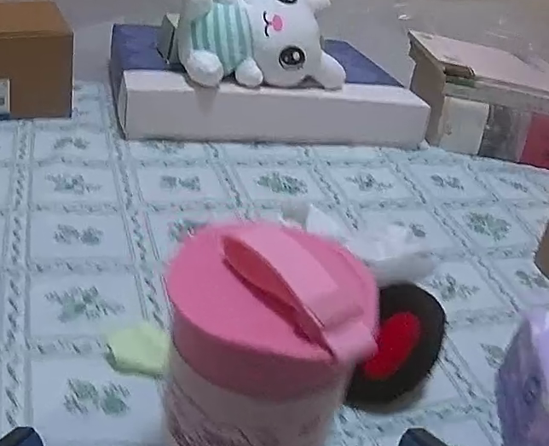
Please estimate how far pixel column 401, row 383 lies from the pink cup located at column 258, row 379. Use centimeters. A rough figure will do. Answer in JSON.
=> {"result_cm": 18}
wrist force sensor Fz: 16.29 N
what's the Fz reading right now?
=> 16.29 N
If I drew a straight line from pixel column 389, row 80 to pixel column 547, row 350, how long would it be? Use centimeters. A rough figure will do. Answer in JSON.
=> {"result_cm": 51}
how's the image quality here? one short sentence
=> The image is soft and a bit blurry, with fairly dim indoor lighting.
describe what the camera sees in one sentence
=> A cup with a pink lid stands on a patterned tablecloth, with a white plush toy lying on a box behind it and a few other items around.
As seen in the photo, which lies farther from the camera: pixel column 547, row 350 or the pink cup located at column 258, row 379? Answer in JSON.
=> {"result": "pixel column 547, row 350"}
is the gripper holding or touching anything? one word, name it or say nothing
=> Nothing
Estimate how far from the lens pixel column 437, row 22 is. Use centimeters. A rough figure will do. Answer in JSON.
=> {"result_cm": 155}
